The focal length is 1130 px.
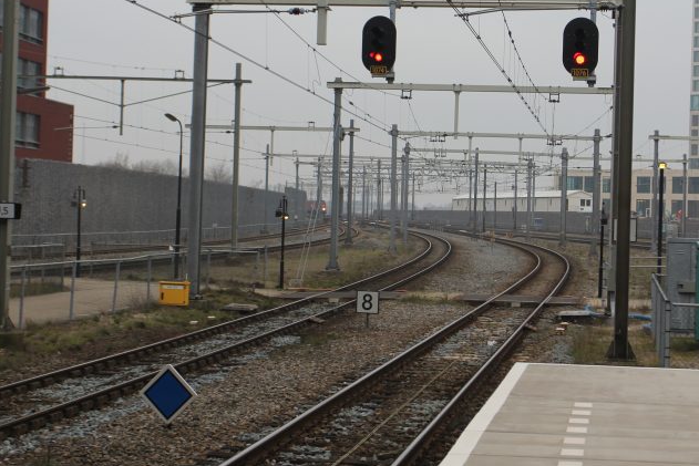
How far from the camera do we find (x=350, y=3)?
2300 cm

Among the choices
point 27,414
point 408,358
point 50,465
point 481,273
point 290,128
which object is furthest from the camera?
point 290,128

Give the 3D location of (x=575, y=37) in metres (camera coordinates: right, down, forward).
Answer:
(3.83, -3.33, 19.18)

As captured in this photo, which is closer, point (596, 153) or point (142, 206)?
point (596, 153)

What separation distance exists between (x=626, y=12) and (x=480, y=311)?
1299 centimetres

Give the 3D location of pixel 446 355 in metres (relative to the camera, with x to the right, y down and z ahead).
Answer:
(1.86, 2.35, 21.77)

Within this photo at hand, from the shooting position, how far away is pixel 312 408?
14.6m

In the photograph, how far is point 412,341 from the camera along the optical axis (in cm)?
2392

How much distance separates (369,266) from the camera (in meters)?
50.0

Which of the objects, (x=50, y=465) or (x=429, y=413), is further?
(x=429, y=413)

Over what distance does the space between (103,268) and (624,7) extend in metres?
27.3

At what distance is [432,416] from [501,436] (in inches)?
158

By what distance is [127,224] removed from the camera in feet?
234

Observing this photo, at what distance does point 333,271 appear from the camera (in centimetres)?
4370

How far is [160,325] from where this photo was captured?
2542 cm

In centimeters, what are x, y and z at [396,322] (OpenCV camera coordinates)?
(115, 222, 2804)

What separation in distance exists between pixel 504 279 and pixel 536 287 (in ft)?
14.1

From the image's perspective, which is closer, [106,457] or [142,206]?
[106,457]

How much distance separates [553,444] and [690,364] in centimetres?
1106

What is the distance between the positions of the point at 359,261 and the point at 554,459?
4276cm

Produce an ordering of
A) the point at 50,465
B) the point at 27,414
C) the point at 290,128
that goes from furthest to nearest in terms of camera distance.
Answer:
the point at 290,128, the point at 27,414, the point at 50,465

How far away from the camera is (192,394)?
41.9 feet

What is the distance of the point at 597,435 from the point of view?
37.4ft
